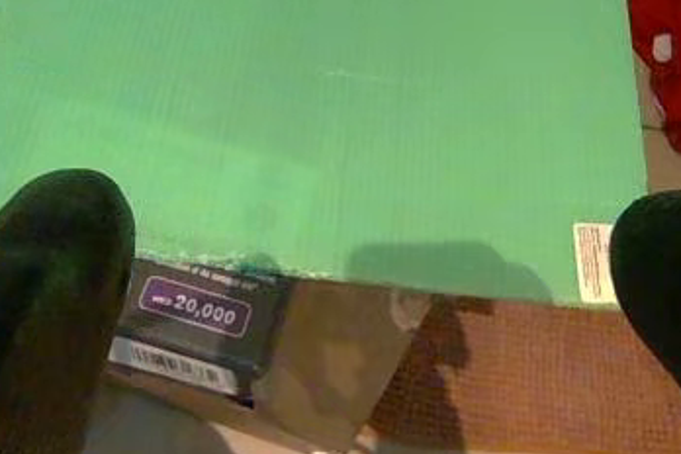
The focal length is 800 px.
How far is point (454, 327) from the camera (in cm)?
78.8
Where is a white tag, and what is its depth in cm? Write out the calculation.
Location: (590, 235)
Endpoints: (592, 223), (596, 303)
Size in pixels = sqrt((596 - 592)^2 + (303 - 223)^2) = 80 px
Physical size: about 2.7 cm
Distance = focal length * physical size / size in pixels = 800 * 2.7 / 80 = 27.0 cm
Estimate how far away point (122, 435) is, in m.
0.745
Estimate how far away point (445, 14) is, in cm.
30.3
